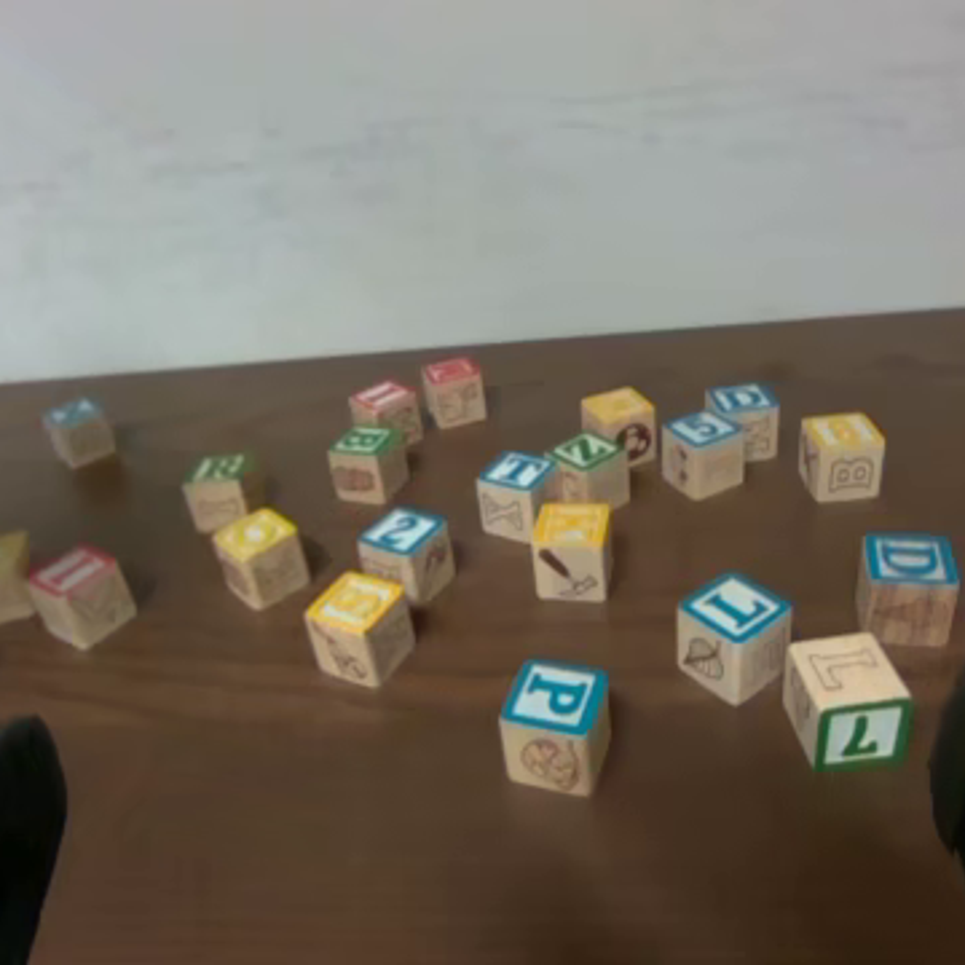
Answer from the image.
A person stands across from the camera looking straight at it. To that person, is the yellow-faced cube located at (355, 617) on the right or left side of the yellow block located at (569, 521)? -> right
In a horizontally flipped copy of this photo, which side of the yellow block located at (569, 521) would the yellow-faced cube located at (355, 617) be on: left or right? -> right
